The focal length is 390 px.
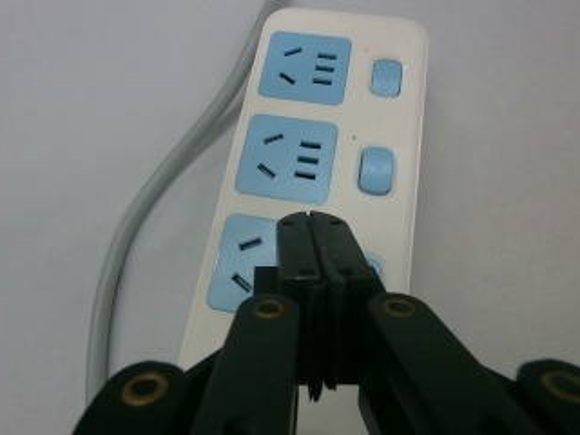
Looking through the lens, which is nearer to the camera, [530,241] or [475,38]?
[530,241]

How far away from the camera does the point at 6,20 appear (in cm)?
21.6

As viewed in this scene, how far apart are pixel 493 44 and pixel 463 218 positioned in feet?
0.320

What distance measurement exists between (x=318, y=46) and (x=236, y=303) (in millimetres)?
111

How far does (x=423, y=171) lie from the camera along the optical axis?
17.8cm

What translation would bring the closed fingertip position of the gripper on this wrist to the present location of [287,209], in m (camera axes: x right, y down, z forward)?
(-0.007, -0.010, 0.028)

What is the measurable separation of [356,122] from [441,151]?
52 millimetres

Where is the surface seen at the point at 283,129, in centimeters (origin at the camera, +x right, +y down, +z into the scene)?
(-0.3, -3.4, 15.2)

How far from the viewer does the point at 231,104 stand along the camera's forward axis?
19.4 cm

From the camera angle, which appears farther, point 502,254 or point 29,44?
point 29,44

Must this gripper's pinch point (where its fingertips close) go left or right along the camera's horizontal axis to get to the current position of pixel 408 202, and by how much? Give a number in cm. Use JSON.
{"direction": "right", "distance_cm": 3.6}

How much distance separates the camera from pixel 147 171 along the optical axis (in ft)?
0.597

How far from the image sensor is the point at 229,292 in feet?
0.432

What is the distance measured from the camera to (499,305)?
6.20 inches

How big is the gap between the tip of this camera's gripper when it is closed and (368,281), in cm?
3.6

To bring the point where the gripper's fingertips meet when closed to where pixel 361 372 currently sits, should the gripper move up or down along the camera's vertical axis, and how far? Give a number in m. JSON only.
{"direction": "down", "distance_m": 0.023}

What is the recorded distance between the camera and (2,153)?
18.8 centimetres

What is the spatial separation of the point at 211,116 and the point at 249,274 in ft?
0.296

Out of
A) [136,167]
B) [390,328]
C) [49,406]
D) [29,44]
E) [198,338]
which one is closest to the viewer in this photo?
[390,328]

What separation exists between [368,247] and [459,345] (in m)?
0.074

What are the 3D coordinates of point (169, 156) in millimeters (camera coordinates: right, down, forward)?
(-57, -29, 183)

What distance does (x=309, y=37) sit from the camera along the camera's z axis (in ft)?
0.552

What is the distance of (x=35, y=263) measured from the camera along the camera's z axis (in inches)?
6.62

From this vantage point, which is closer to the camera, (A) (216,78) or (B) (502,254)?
(B) (502,254)

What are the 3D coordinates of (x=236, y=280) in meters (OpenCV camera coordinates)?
(-0.018, 0.021, 0.133)

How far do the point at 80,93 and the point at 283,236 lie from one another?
0.529ft

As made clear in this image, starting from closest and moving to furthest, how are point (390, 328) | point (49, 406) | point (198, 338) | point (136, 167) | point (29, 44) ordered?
point (390, 328) < point (198, 338) < point (49, 406) < point (136, 167) < point (29, 44)
